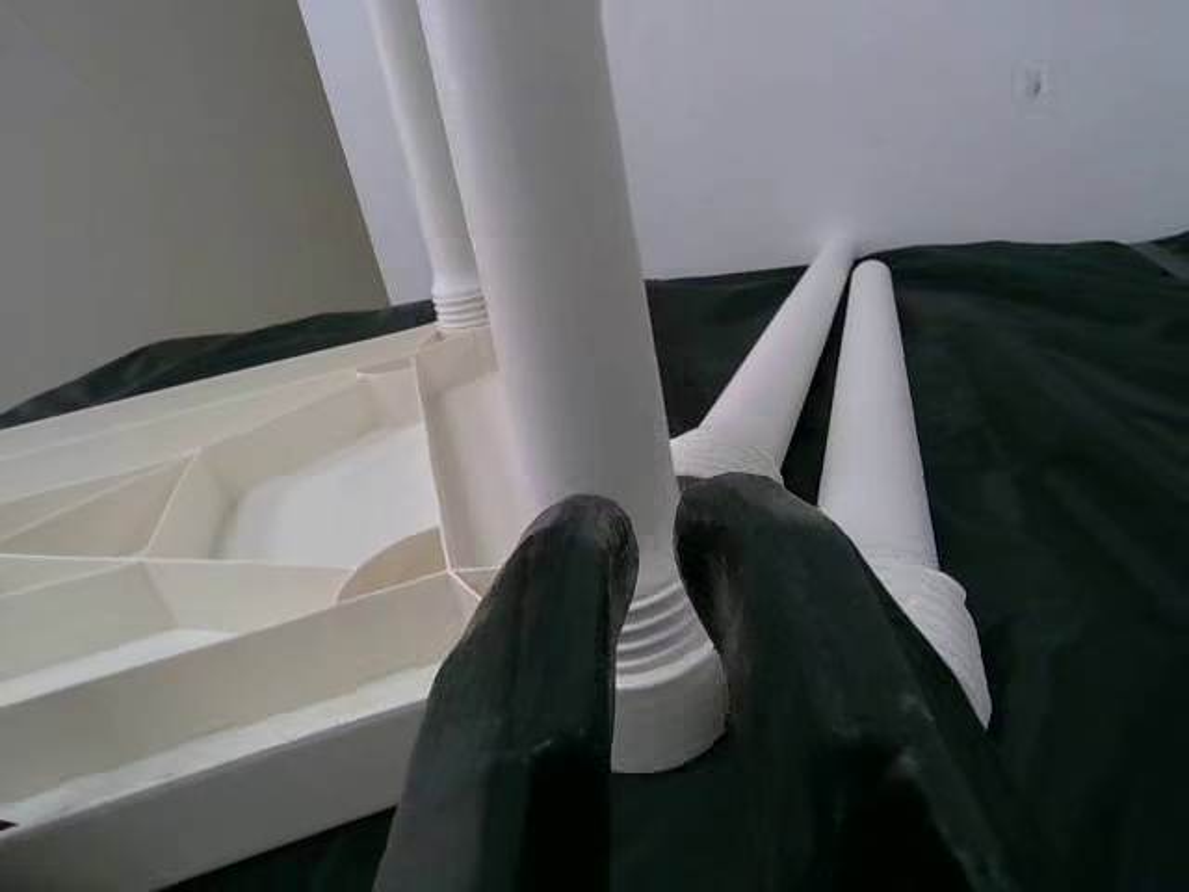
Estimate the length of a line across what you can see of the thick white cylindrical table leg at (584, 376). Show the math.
True size ≈ 3.1 cm
Endpoints: (507, 391), (655, 364)
Apparent size = sqrt((655 - 507)^2 + (391 - 364)^2) = 150 px
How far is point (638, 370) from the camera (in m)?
0.150
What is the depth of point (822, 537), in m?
0.074
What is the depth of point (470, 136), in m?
0.136
